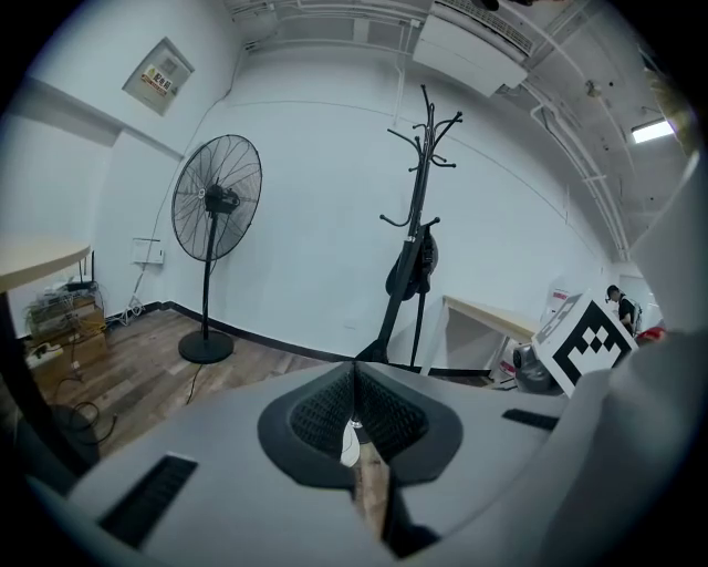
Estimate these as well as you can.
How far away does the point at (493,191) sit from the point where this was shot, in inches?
49.5

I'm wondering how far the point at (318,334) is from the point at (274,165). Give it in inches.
56.6

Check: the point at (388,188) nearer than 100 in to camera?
yes

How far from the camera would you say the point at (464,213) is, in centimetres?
126.9

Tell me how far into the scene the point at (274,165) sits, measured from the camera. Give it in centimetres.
114.0

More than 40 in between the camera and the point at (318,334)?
yes

